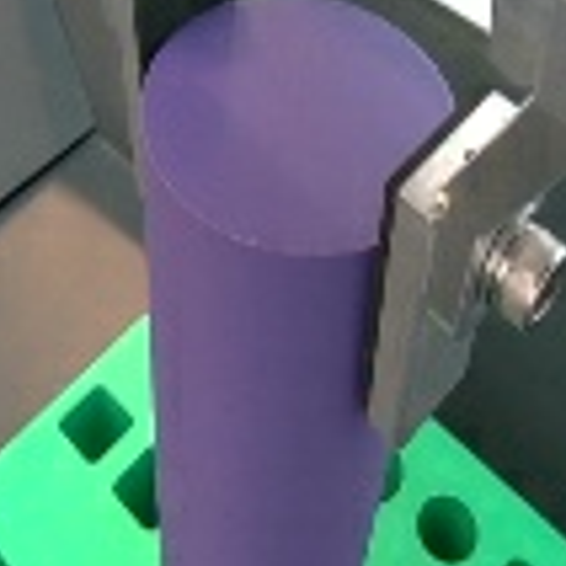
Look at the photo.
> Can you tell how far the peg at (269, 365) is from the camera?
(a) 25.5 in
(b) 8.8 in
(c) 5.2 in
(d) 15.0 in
(c) 5.2 in
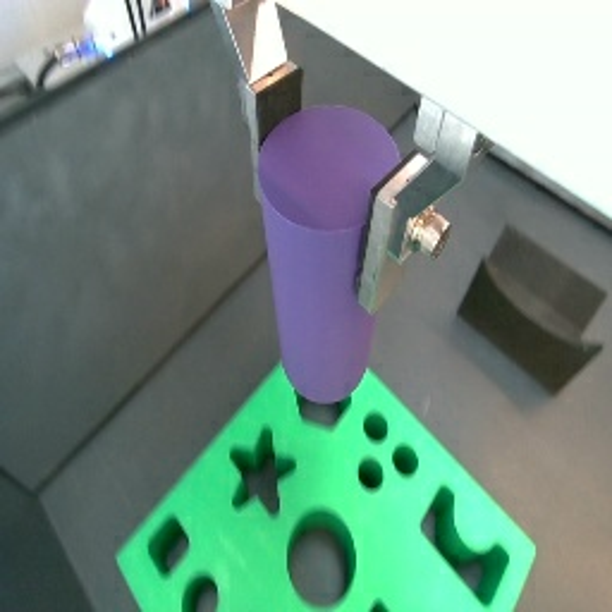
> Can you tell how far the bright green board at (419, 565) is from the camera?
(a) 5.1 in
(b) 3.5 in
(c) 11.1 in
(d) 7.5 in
(c) 11.1 in
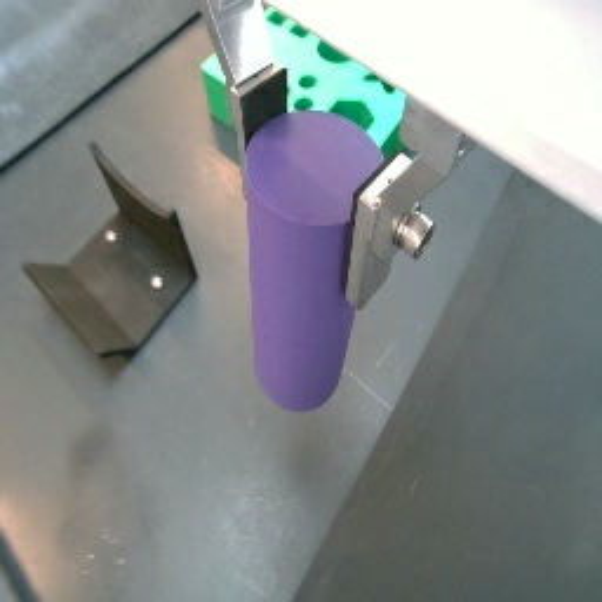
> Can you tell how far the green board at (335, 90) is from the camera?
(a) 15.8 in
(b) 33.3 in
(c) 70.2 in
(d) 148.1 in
(a) 15.8 in
